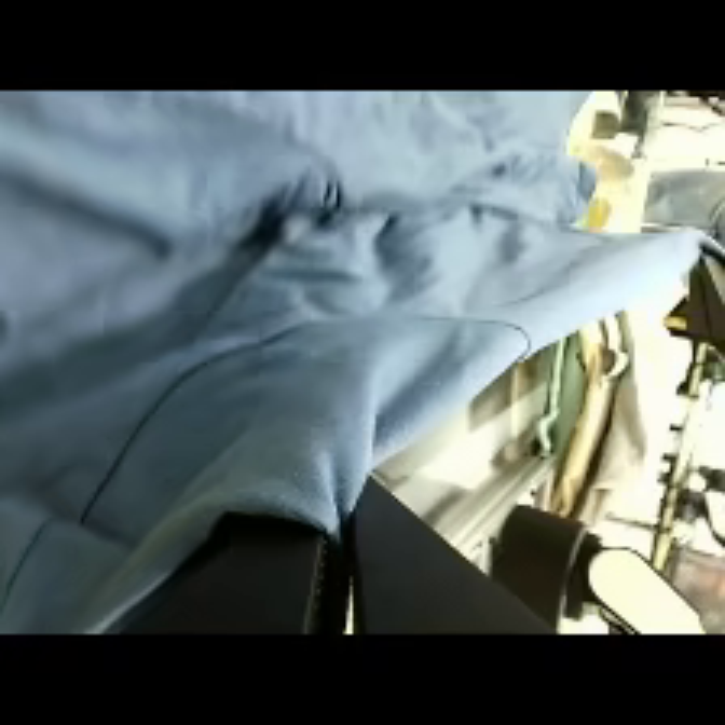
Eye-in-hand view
Based on this photo, what's the distance between the point at (x=694, y=542) and the point at (x=584, y=480)? Answer in millimeters. Tell me briefly.
=> The 3D distance between the point at (x=694, y=542) and the point at (x=584, y=480) comes to 2119 mm.
what is distance between the point at (x=652, y=593) and the point at (x=457, y=538)
Answer in millimeters. Tell me briefly.
=> Taking depth into account, the point at (x=652, y=593) and the point at (x=457, y=538) are 175 mm apart.
Is the separation between the point at (x=555, y=584) and the camera under 1100 mm? Answer yes or no.
=> Yes.
